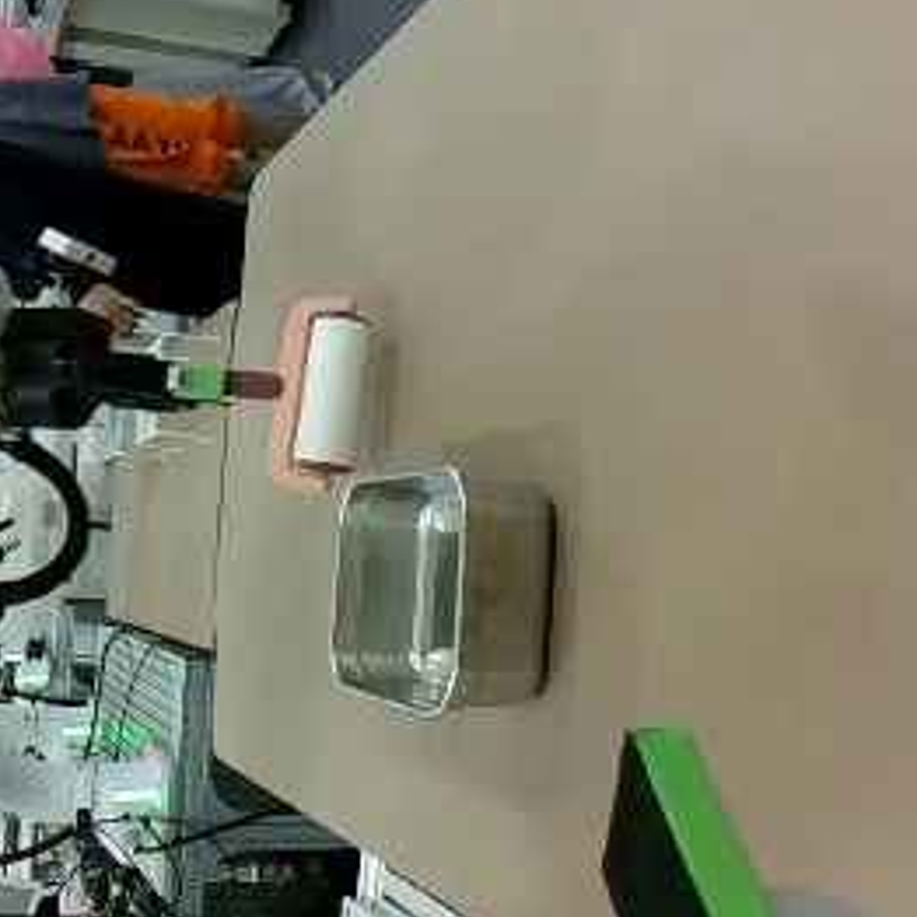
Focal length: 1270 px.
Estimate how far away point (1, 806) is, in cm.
208.7
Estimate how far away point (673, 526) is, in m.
0.535
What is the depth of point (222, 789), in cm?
213.9
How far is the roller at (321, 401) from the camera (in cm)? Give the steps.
Physical size ≈ 14.1 cm
Edge pixels: (309, 491), (337, 297)
Size in the image = √((337 - 309)² + (491 - 297)²) = 196 px
Distance from the camera = focal length × physical size / size in the image = 1270 × 14.1 / 196 = 91.4 cm
